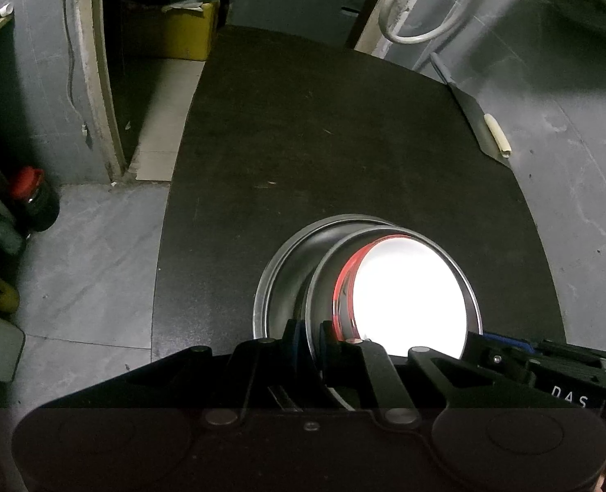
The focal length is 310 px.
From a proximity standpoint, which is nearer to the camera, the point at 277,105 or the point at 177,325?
the point at 177,325

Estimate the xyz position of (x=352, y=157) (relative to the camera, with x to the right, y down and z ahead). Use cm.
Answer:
(4.9, -8.9, 29.6)

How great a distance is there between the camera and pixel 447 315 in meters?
0.16

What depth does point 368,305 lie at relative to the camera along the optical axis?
0.14m

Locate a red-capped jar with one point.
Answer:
[34, 198]

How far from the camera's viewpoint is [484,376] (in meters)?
0.07

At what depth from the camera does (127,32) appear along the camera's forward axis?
3.550ft

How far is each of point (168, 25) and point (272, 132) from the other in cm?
145.6

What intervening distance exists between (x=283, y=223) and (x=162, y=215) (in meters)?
0.90

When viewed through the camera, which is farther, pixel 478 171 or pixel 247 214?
pixel 478 171

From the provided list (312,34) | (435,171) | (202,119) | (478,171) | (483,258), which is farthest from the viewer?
(312,34)

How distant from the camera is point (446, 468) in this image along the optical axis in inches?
1.54

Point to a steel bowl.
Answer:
[321,275]

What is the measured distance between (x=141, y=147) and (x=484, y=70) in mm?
1187

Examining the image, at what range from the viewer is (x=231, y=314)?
199mm

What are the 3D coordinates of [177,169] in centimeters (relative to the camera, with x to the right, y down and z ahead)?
(-10.5, -6.3, 23.4)

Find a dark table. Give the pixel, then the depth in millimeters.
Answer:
(328,144), 294 millimeters

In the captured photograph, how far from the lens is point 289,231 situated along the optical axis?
9.37 inches

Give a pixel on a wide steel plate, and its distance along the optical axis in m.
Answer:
(283, 259), 0.188 m

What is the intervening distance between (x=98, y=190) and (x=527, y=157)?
127.7 centimetres

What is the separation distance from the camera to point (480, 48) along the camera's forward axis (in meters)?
0.45
